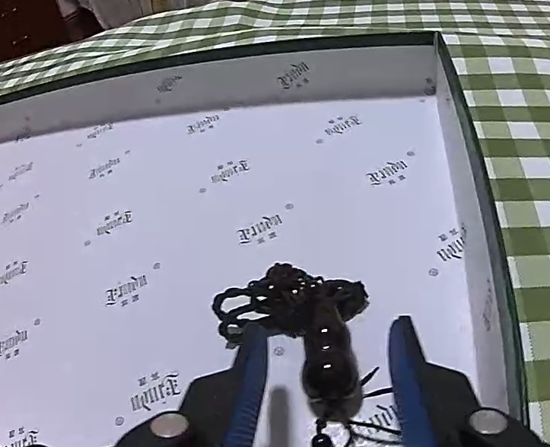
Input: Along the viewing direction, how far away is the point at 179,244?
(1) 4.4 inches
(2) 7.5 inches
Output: 2
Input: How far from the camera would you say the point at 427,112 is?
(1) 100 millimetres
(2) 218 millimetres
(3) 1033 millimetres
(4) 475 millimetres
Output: 2
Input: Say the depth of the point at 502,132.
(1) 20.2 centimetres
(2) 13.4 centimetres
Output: 1
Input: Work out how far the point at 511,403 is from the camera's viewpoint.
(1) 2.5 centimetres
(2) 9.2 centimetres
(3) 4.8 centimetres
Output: 2
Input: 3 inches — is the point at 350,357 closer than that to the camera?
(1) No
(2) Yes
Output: 1
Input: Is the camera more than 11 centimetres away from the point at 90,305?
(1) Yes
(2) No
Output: 1
